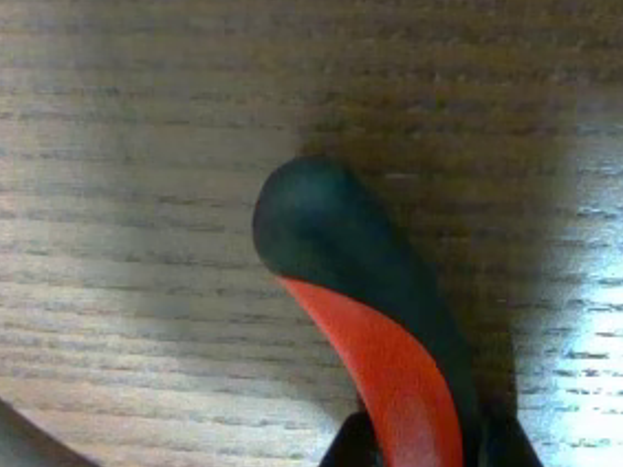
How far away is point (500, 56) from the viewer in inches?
2.81

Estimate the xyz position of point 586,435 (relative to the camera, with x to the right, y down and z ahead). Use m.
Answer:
(0.037, 0.027, 0.092)

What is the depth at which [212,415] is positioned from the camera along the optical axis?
106mm

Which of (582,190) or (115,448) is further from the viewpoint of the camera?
(115,448)

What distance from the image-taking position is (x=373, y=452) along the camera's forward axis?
0.084m

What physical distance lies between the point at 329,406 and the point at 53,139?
0.049 meters

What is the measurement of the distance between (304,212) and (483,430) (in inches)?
1.36

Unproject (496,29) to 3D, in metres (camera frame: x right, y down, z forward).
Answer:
(0.019, -0.021, 0.070)

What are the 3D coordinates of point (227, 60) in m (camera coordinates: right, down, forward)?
(-0.009, -0.019, 0.080)

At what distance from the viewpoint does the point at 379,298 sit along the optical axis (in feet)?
0.266

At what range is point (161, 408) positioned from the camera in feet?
0.352

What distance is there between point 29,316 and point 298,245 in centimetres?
4.5

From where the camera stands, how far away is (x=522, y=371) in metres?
0.089

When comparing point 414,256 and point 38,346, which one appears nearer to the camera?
point 414,256

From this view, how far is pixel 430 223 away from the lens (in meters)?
0.083

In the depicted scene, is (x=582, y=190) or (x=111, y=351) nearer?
(x=582, y=190)

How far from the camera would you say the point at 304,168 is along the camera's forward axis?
0.265 ft

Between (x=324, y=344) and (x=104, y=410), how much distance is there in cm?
3.6

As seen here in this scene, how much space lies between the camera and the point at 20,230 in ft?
0.322
